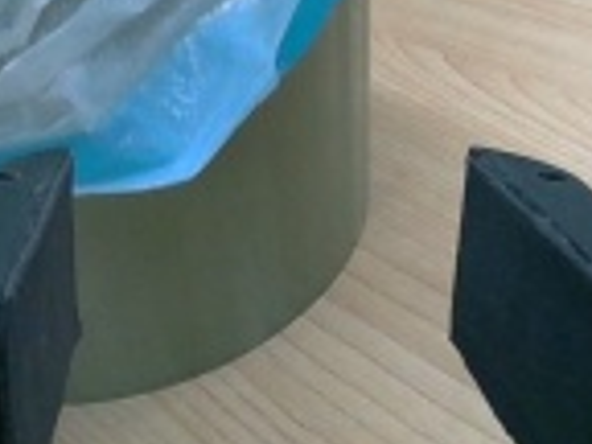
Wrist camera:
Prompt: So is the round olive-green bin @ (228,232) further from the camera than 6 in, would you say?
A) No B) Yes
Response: B

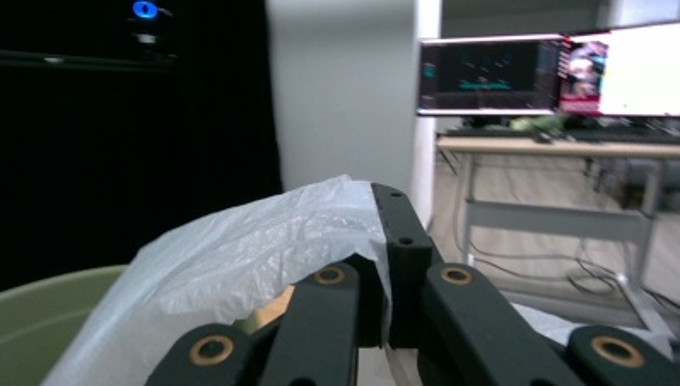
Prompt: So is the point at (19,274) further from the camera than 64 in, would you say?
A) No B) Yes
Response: A

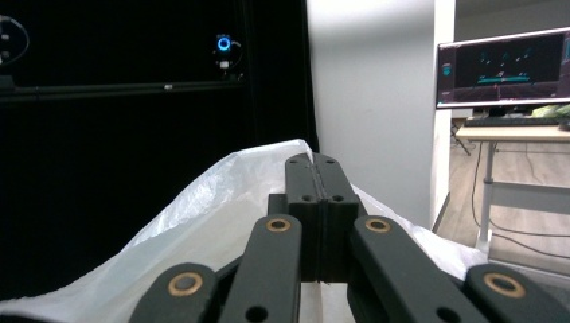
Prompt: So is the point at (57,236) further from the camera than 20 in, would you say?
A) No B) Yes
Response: B

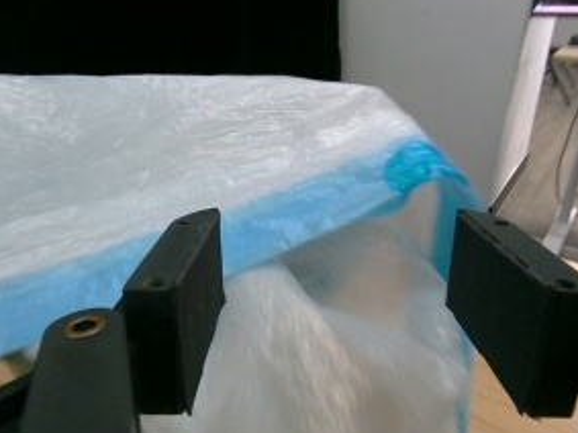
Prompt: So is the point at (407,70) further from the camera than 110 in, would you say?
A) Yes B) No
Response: B

